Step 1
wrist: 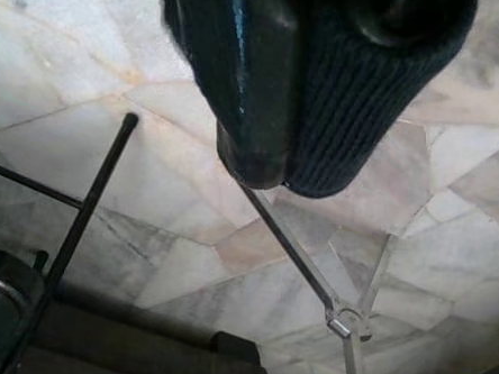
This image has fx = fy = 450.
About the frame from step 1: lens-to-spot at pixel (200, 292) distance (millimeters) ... 1091
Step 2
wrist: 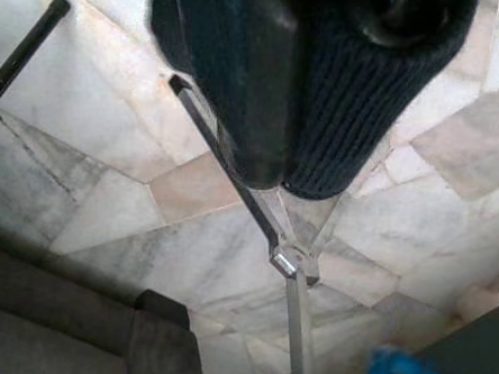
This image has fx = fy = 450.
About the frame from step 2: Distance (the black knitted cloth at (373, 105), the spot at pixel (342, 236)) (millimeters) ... 972
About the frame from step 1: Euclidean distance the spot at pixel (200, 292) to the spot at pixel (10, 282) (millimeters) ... 633
